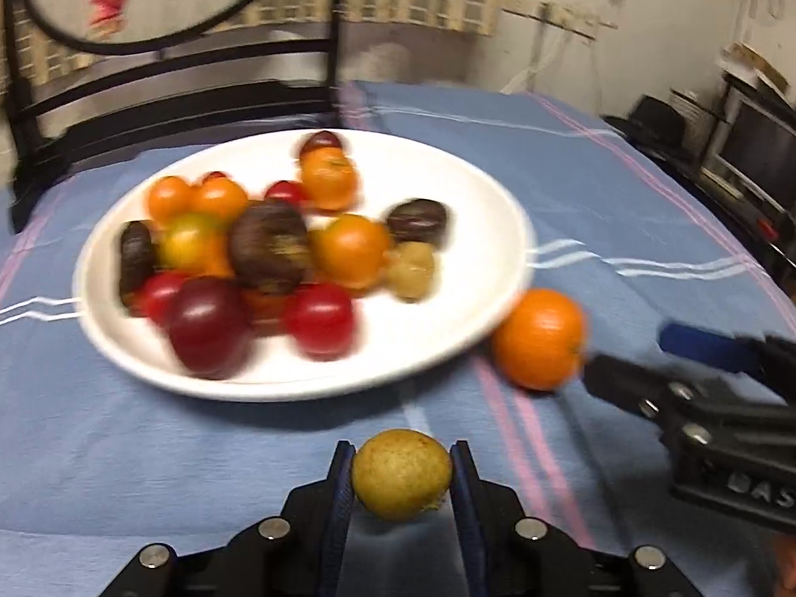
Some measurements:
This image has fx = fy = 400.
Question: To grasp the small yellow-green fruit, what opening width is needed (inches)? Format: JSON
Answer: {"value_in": 1.1}

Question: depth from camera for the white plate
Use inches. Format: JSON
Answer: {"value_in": 8.1}

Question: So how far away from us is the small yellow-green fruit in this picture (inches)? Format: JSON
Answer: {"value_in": 4.2}

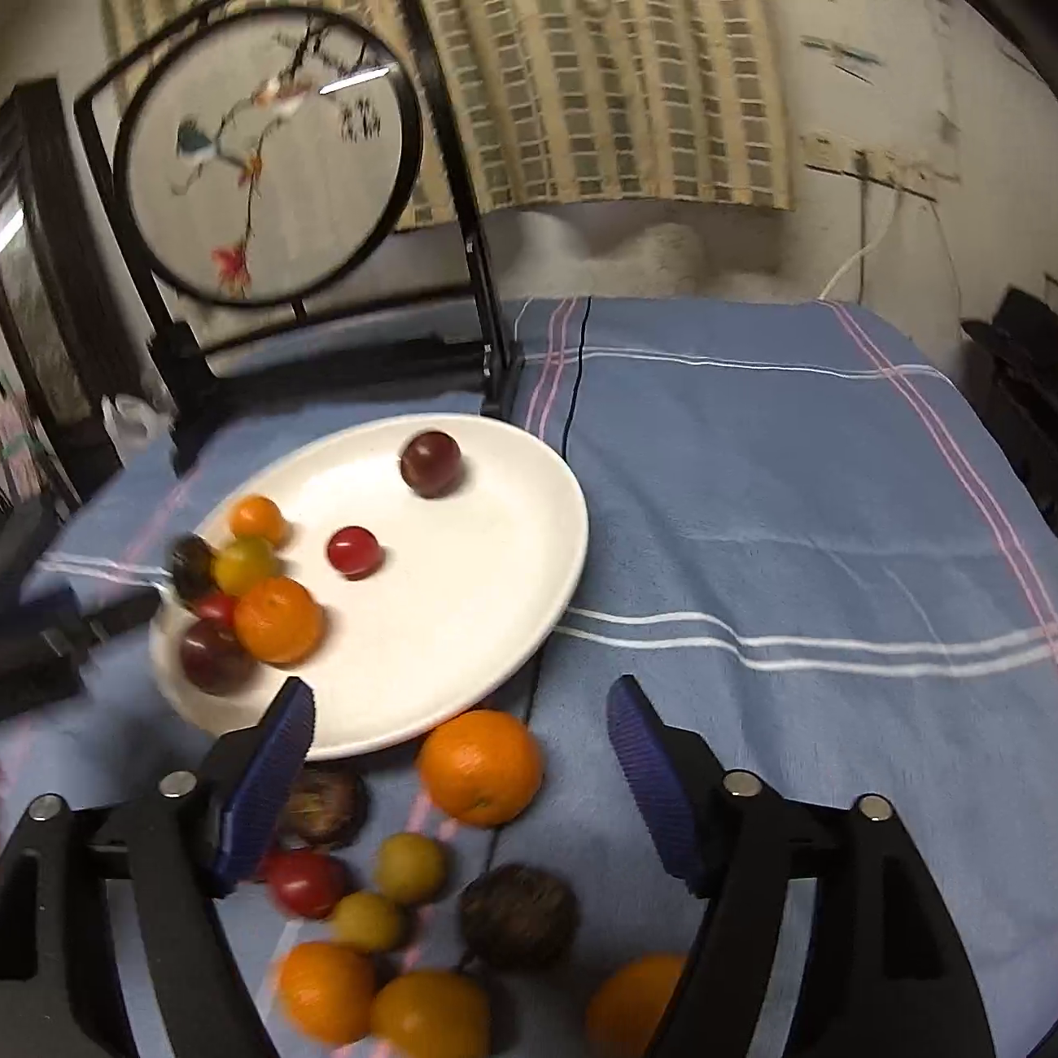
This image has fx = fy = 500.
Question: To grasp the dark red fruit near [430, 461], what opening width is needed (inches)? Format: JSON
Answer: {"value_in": 1.6}

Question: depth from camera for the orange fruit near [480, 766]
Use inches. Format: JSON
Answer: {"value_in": 6.3}

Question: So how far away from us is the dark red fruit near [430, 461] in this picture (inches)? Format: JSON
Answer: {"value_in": 12.0}

